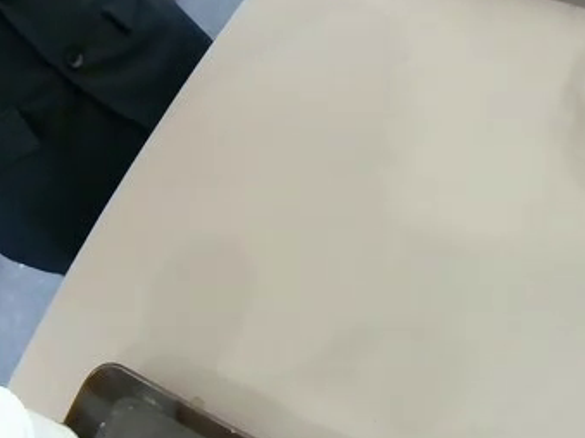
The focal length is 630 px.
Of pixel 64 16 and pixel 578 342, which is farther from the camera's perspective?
pixel 64 16

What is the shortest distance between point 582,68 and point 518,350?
0.263 meters

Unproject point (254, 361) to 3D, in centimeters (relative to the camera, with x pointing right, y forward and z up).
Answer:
(-3.0, 47.3, -10.9)

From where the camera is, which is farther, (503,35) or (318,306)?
(503,35)

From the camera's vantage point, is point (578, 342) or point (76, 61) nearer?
point (578, 342)

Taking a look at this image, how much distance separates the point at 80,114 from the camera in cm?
64.4

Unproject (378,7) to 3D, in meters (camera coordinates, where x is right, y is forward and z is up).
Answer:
(0.083, 0.600, 0.213)

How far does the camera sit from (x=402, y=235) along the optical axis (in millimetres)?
483

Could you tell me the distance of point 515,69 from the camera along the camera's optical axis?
1.709ft

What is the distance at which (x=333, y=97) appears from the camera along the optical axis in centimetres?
56.3

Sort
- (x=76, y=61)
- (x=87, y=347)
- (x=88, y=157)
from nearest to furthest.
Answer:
1. (x=87, y=347)
2. (x=76, y=61)
3. (x=88, y=157)

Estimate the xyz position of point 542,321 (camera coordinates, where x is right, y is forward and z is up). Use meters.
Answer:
(0.179, 0.420, -0.073)

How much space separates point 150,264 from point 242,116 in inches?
6.40

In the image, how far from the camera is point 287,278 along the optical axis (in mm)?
497

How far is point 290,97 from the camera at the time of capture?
579 mm

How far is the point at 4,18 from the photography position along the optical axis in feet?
1.747

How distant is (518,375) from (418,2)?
1.226 feet

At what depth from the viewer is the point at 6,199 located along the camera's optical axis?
2.129 ft

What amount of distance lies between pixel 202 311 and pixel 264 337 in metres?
0.061

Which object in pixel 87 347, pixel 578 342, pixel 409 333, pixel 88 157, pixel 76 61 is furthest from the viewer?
pixel 88 157

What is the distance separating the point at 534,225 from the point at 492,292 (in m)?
0.064

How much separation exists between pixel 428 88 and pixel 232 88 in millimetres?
193

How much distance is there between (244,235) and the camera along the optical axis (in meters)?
0.526
